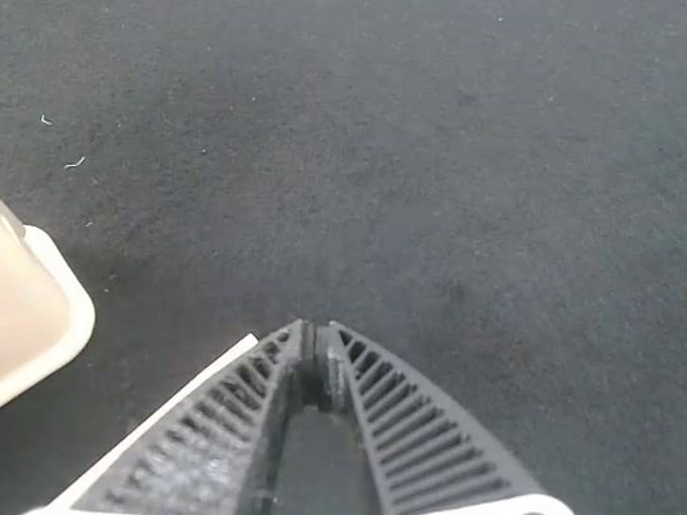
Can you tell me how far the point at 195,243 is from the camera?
0.227 meters

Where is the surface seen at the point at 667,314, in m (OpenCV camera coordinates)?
(0.106, 0.019, 0.191)

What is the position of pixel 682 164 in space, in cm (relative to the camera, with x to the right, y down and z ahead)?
(12.9, -3.5, 22.0)

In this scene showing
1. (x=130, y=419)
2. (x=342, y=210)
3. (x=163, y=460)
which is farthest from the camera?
(x=342, y=210)

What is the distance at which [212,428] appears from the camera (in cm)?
9.7

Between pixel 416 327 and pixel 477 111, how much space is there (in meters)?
0.105

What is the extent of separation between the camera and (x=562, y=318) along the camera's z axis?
0.194 metres

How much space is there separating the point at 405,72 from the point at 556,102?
0.220ft

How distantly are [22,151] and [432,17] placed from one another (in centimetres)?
19.9

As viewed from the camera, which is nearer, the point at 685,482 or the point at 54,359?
the point at 685,482

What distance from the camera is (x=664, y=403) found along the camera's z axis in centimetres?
17.6

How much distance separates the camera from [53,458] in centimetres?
18.8

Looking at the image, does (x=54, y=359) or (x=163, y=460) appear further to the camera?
(x=54, y=359)

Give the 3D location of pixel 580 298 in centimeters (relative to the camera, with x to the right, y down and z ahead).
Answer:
(8.0, 1.4, 19.7)

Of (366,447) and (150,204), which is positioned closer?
(366,447)

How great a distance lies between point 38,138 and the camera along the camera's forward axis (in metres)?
0.270

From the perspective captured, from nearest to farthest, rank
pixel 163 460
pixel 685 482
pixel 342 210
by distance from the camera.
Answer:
1. pixel 163 460
2. pixel 685 482
3. pixel 342 210

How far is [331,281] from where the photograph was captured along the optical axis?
8.30 inches

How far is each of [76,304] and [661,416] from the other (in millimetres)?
197

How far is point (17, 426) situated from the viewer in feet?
0.642

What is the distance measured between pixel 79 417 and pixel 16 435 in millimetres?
21

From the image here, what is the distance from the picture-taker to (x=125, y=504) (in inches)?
3.24

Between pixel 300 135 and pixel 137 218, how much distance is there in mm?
75
